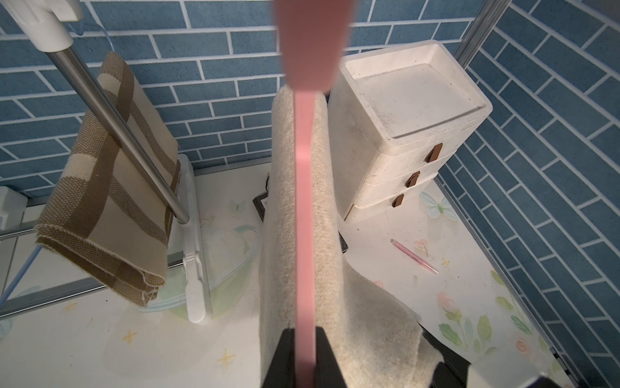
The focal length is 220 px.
Is it the checked cloth seen at (110, 188) or the pink pen seen at (414, 255) that's closer to the camera? -> The checked cloth is closest.
For the spot at pixel (113, 192) and the spot at pixel (298, 322), how much farther from the camera is the first in millimetres? -> by 191 millimeters
How far is the spot at pixel (394, 22) from where the picture was taken in millimetres? -> The camera is 457 millimeters from the spot at pixel (394, 22).
How much distance separates the camera from the spot at pixel (449, 172) in millimetres? -> Maybe 685 millimeters.
